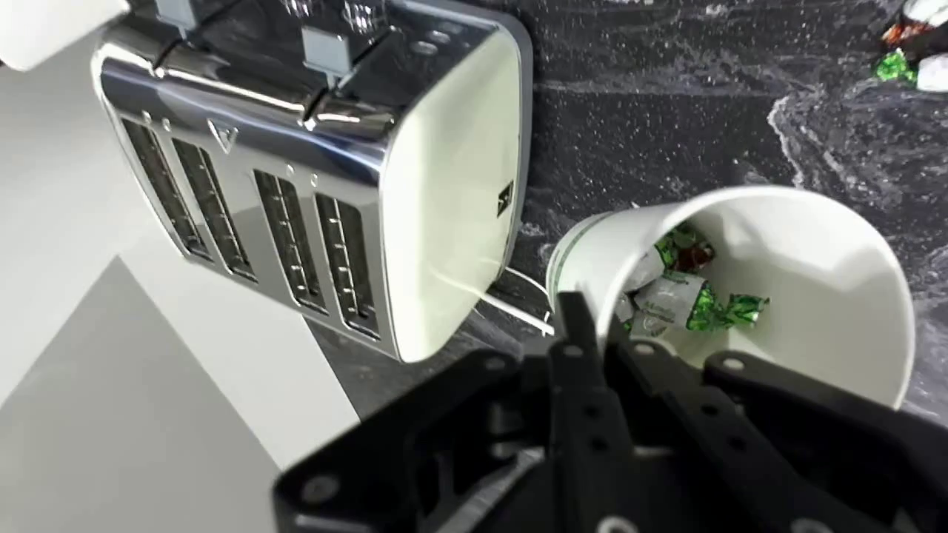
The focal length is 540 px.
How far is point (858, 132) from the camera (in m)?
0.331
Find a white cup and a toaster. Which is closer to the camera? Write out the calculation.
White cup: at (824, 304), depth ≈ 16.8 cm
Toaster: at (321, 119), depth ≈ 31.9 cm
Compare the depths: 16.8 < 31.9
Closer: white cup
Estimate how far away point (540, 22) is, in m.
0.379
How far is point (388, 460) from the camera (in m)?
0.091
